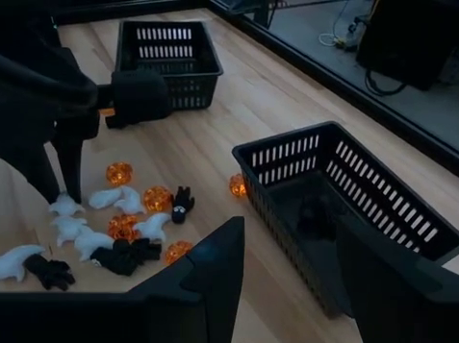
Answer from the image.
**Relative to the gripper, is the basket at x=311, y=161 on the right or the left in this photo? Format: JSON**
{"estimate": "right"}

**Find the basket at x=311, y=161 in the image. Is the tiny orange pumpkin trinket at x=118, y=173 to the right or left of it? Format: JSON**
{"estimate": "left"}

